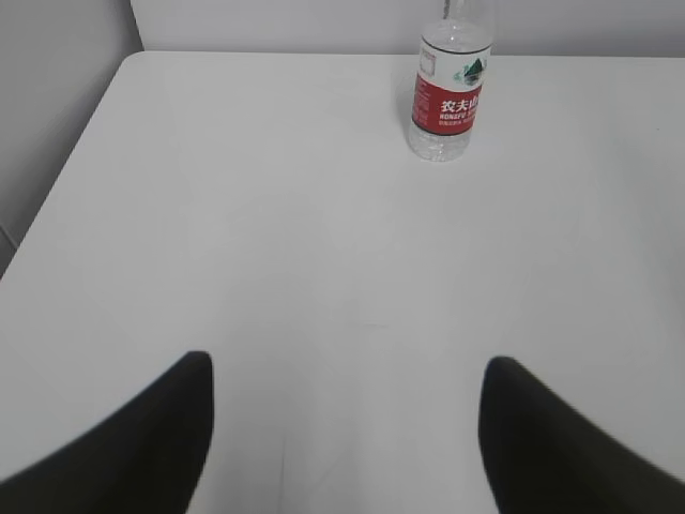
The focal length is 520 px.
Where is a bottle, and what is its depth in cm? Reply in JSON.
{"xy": [457, 42], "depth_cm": 45.4}
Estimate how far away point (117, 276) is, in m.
0.441
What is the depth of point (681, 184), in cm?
52.1
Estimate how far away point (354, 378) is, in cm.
37.8
